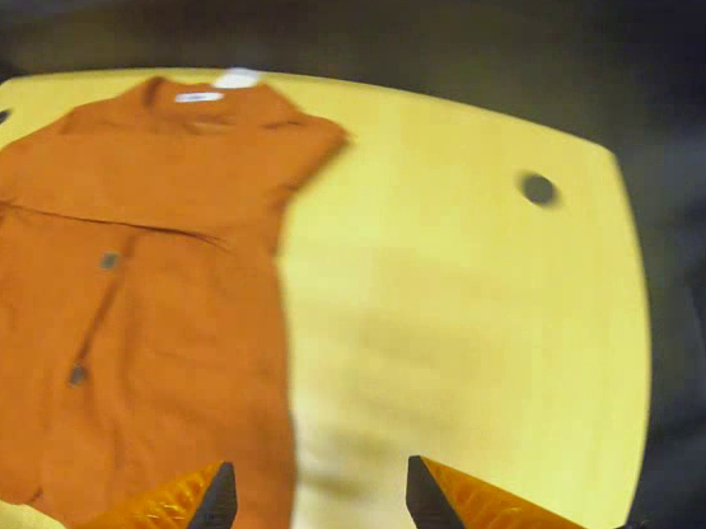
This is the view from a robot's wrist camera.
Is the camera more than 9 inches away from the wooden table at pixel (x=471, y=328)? yes
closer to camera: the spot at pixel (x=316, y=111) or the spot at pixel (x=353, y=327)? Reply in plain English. Of the spot at pixel (x=316, y=111) and the spot at pixel (x=353, y=327), nearest the camera position is the spot at pixel (x=353, y=327).
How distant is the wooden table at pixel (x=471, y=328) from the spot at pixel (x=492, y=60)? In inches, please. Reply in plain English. From the spot at pixel (x=492, y=60) to the wooden table at pixel (x=471, y=328) it is 15.1 inches.
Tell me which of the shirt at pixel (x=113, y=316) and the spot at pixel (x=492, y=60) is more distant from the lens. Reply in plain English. Checking the shirt at pixel (x=113, y=316) against the spot at pixel (x=492, y=60), the farther from the camera turns out to be the spot at pixel (x=492, y=60).
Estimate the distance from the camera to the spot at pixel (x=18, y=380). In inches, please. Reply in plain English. In this image, the depth of the spot at pixel (x=18, y=380) is roughly 10.8 inches.
